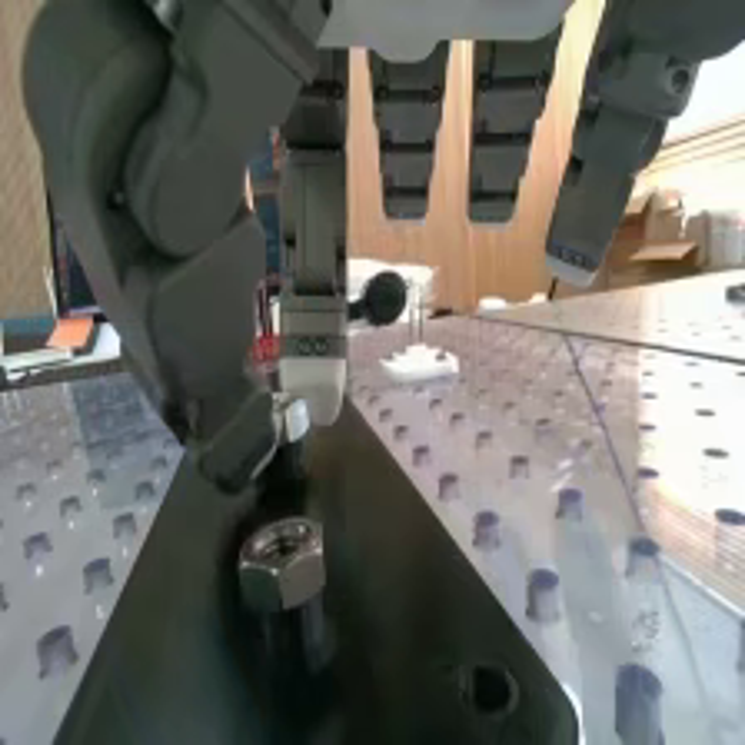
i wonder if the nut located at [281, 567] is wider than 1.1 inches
No

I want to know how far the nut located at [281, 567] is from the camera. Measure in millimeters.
67

